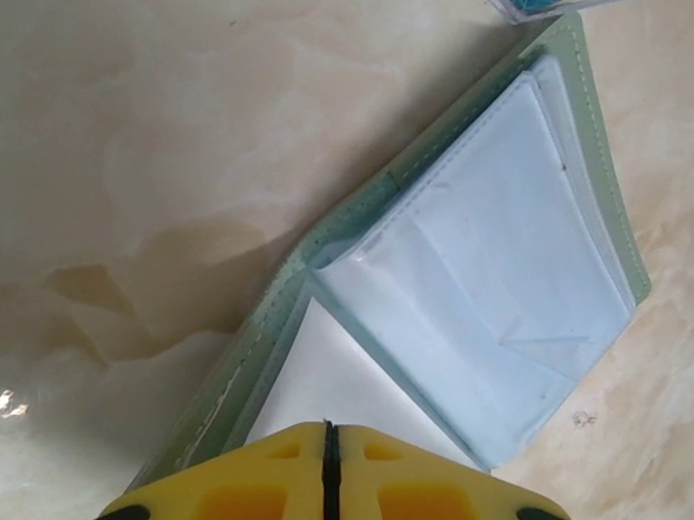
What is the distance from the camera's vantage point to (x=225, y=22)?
0.093m

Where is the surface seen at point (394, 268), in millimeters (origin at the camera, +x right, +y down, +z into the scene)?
(10, 2, 117)

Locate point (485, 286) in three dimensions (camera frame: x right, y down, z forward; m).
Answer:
(0.033, 0.006, 0.132)

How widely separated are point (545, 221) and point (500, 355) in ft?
0.120

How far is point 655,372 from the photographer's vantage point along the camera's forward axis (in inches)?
8.65

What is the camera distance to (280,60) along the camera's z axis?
100mm

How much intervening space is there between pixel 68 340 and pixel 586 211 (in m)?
0.125

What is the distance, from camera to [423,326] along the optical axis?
12.7cm

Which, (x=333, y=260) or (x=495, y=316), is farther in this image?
(x=495, y=316)

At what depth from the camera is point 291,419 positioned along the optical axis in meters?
0.119

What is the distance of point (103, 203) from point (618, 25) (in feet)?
0.445

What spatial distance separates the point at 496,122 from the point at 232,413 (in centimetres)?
8.2

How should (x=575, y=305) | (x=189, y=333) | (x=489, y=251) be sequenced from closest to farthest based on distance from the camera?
(x=189, y=333)
(x=489, y=251)
(x=575, y=305)

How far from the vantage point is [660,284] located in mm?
199

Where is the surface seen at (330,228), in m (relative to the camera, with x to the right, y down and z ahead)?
(-0.004, -0.007, 0.116)

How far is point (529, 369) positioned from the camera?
15.1cm

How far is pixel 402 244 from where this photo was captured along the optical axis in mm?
115

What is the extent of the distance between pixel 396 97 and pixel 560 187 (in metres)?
0.048

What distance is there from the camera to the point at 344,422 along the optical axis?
0.129 m

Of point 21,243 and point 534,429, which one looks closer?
point 21,243

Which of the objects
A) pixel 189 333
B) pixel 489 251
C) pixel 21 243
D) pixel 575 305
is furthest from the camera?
pixel 575 305

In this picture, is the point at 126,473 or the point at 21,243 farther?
the point at 126,473
